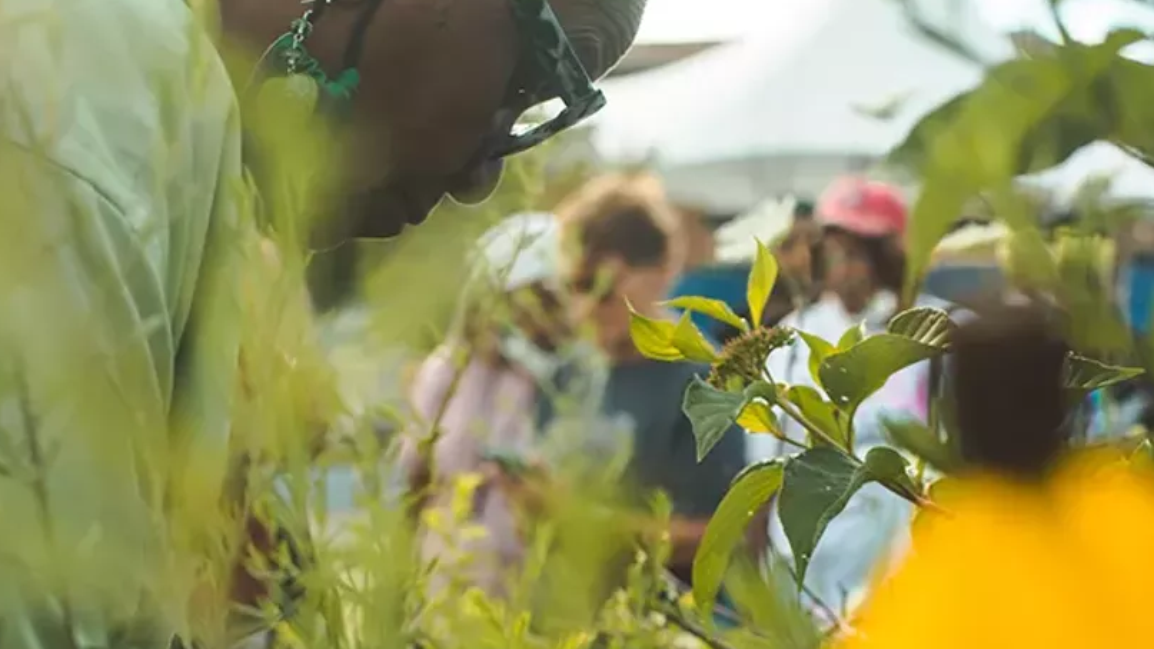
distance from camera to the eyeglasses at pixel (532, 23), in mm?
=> About 1238 millimetres
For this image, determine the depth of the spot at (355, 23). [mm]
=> About 1198 millimetres
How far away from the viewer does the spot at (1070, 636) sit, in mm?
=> About 520 millimetres
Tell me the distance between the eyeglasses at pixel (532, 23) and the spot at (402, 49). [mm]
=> About 62 millimetres
